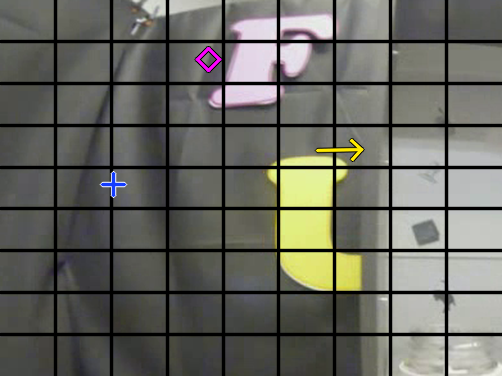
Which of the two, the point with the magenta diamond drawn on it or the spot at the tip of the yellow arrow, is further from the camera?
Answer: It's the point with the magenta diamond drawn on it.
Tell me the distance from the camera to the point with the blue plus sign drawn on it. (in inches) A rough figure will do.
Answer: It's 40in away.
